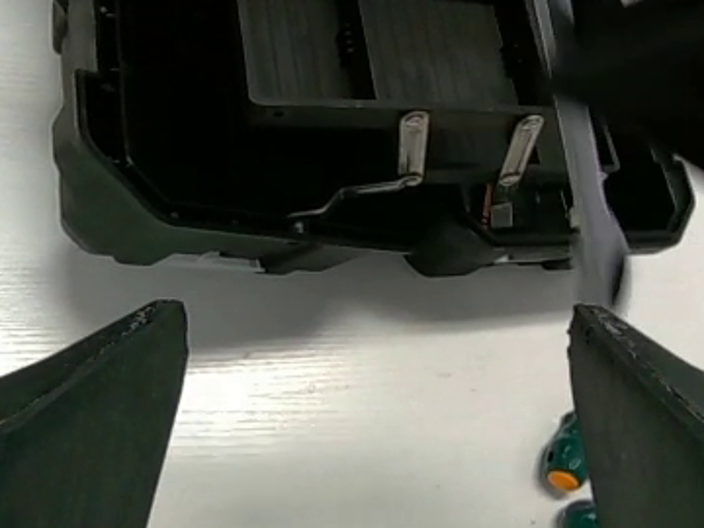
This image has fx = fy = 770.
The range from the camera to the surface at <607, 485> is 4.8 inches.
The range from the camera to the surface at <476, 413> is 22.0 inches.
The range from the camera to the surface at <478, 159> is 16.3 inches.
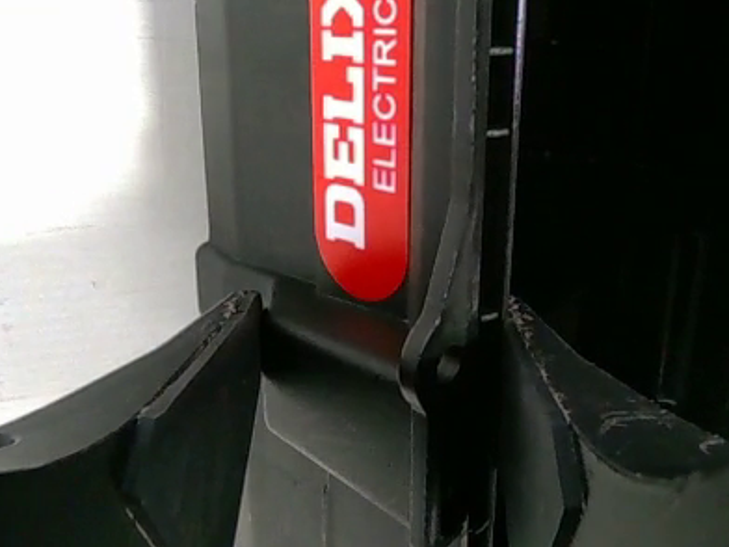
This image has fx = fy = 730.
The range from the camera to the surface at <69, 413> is 3.5 inches.
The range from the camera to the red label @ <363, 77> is 5.0 inches.
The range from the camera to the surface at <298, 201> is 5.9 inches.
